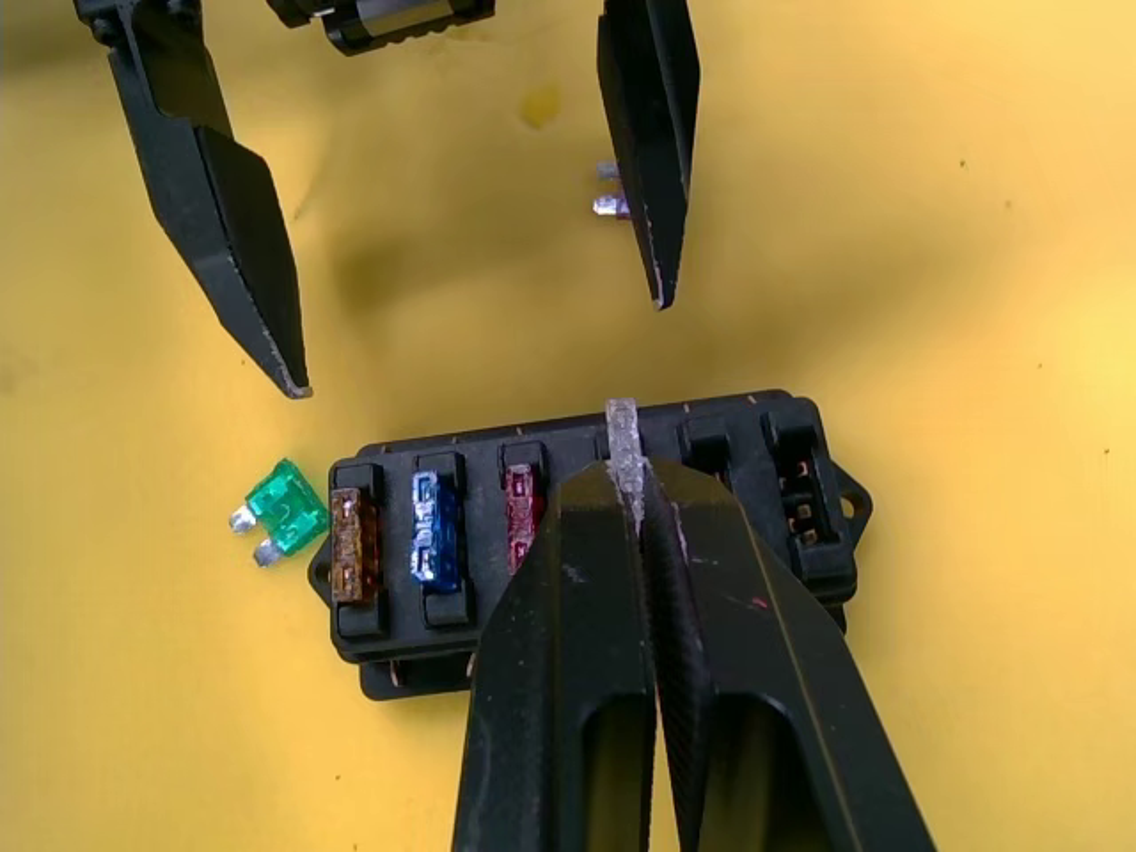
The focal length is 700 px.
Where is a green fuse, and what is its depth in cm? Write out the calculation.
Pixel: (281, 508)
Endpoints: (256, 486), (303, 547)
Apparent size = √((303 - 256)² + (547 - 486)²) = 77 px
Real size ≈ 1.7 cm
Distance from the camera = focal length · real size / apparent size = 700 · 1.7 / 77 = 15.5 cm
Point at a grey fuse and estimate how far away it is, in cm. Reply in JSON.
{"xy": [622, 458], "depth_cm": 10.3}
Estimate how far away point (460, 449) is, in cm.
12.5
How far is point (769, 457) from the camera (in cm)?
11.7
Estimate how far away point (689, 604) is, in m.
0.066
